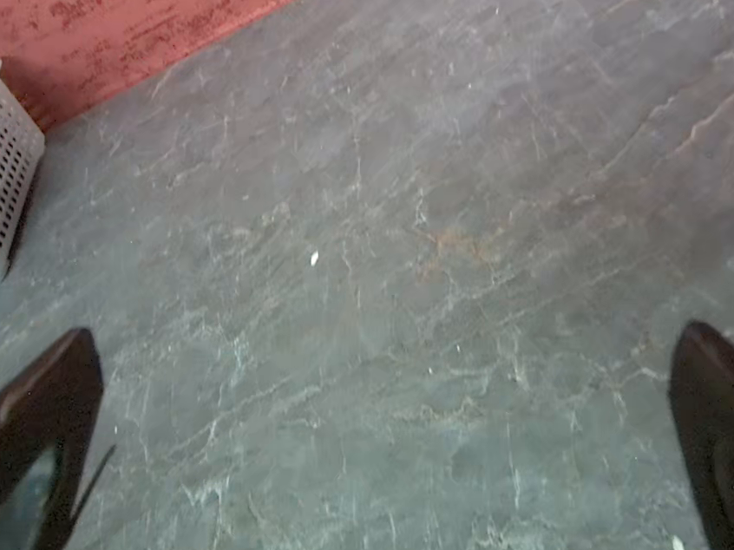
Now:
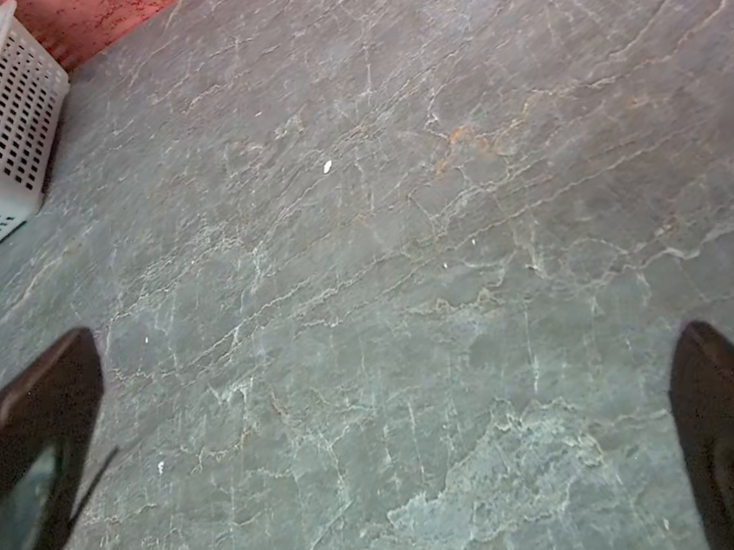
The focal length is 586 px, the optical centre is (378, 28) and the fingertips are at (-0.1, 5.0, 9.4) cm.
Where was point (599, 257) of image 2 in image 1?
[578, 372]
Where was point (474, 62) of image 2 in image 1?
[462, 167]
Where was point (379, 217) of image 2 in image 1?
[365, 315]
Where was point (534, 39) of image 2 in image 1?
[520, 150]
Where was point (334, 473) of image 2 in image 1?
out of view
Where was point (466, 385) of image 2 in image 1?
[448, 497]
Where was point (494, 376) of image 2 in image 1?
[475, 489]
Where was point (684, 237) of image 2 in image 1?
[657, 358]
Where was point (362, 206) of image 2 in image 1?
[348, 302]
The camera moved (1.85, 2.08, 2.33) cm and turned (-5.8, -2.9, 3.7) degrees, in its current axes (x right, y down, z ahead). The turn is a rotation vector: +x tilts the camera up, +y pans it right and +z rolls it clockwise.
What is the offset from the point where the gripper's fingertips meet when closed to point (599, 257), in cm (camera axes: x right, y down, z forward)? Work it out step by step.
Match in image 1: (578, 372)
Lens distortion: small, but non-square pixels can throw off triangulation
Estimated depth ≈ 24.9 cm
Right of the camera ≈ 9.4 cm
Down from the camera ≈ 9.1 cm
From the fingertips = (right, down, depth) - fingertips = (9.4, 9.1, 24.9) - (-0.1, 5.0, 9.4) = (9.5, 4.1, 15.5) cm
Between the fingers? no
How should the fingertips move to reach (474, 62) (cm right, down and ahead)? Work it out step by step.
Match in image 1: (462, 167)
Lens distortion: small, but non-square pixels can throw off triangulation
Estimated depth ≈ 34.8 cm
Right of the camera = (x - centre x) * depth / focal length = (474 - 378) * 34.8 / 586 = 5.7 cm
Down from the camera = (y - centre y) * depth / focal length = (62 - 28) * 34.8 / 586 = 2.0 cm
From the fingertips = (right, down, depth) - fingertips = (5.7, 2.0, 34.8) - (-0.1, 5.0, 9.4) = (5.8, -3.0, 25.4) cm
Between the fingers? no
